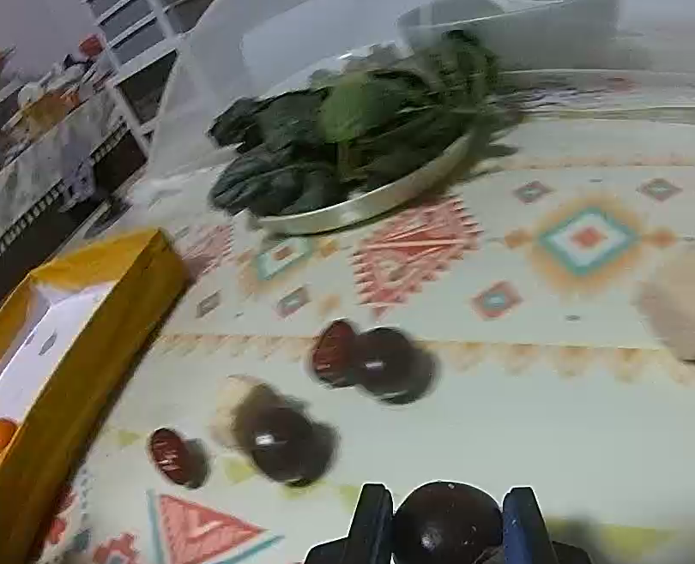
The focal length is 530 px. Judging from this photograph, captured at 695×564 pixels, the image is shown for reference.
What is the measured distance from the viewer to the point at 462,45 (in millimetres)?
321

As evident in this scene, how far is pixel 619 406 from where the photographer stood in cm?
15.8

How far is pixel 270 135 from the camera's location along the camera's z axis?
0.333 metres

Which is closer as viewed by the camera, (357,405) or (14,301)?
(357,405)

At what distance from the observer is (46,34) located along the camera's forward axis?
1.725 m

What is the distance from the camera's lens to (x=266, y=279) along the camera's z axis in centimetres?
32.1

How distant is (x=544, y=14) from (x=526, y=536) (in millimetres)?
336

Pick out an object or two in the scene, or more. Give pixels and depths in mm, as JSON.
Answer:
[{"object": "dark round fruit", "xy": [444, 540], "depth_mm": 100}]

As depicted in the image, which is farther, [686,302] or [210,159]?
[210,159]

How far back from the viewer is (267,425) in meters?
0.187

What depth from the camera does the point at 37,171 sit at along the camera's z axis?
137.1 cm

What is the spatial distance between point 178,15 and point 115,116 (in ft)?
1.367

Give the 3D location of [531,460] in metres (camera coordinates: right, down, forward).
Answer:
(0.060, 0.058, 0.158)

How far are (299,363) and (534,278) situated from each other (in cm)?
11.5

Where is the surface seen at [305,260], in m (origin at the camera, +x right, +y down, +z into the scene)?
(-0.025, -0.013, 0.318)

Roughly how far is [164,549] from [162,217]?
0.382 metres

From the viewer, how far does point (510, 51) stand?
32.8 centimetres

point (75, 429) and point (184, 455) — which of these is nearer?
point (184, 455)
